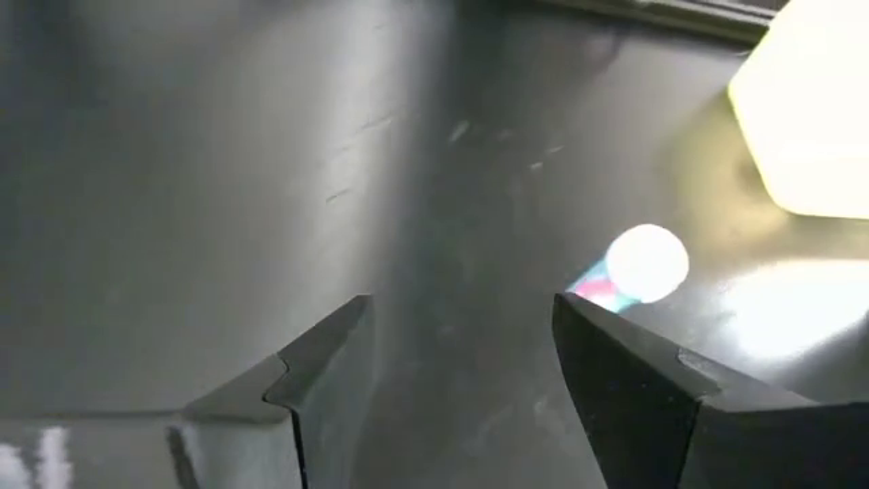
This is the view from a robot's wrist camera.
the white cap near (646, 256) grasp width: 2.6 cm
measured depth of the white cap near (646, 256): 15.1 cm
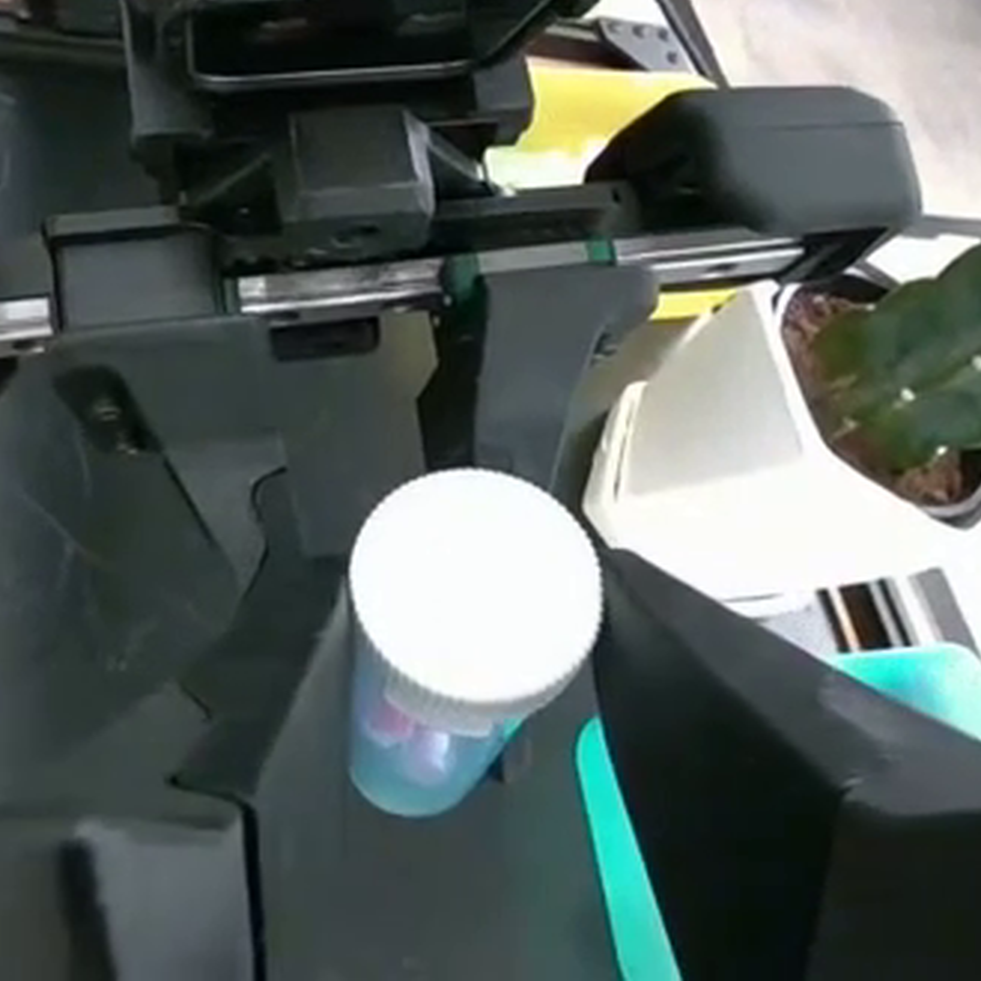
measured depth of the teal bin near (928, 678): 42.1 cm
